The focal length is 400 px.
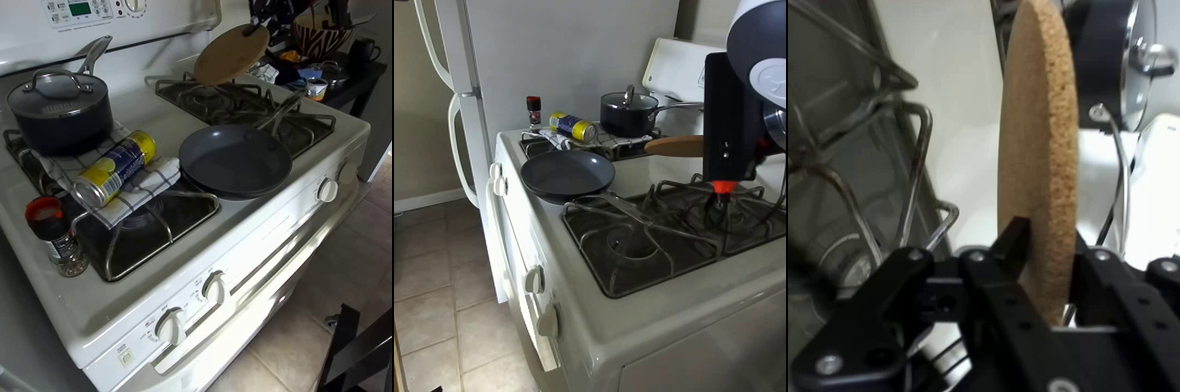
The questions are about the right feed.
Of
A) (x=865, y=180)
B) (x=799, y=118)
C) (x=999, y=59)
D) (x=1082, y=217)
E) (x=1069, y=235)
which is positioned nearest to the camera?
(x=1069, y=235)

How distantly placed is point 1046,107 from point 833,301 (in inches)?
9.69

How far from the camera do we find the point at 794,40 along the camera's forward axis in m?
0.241

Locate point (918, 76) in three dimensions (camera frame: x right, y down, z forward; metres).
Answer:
(-0.056, -0.103, 0.340)

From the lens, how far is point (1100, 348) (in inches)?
3.57

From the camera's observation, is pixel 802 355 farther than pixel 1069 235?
No

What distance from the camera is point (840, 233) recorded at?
29.9cm

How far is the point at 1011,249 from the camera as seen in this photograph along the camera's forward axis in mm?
134

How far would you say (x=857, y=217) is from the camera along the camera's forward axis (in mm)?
259

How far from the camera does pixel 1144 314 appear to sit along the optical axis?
0.306 feet

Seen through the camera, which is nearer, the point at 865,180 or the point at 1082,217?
the point at 865,180

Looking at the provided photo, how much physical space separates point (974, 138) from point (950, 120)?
0.050 meters

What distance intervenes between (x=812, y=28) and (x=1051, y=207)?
212mm

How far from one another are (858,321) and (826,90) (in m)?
0.215

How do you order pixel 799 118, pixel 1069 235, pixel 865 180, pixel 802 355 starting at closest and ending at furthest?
pixel 802 355
pixel 1069 235
pixel 799 118
pixel 865 180

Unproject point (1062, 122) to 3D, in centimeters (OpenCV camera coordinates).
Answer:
(2.5, -2.3, 12.7)

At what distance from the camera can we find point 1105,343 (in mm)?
92

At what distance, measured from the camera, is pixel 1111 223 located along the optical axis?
1.891 feet

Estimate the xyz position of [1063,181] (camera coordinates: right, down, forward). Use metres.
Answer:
(0.025, -0.005, 0.126)

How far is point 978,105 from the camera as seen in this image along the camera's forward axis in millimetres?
432

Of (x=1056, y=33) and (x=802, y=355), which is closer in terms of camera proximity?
(x=802, y=355)

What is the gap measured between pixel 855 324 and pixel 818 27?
22.8 centimetres

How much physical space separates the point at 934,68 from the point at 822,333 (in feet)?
1.000
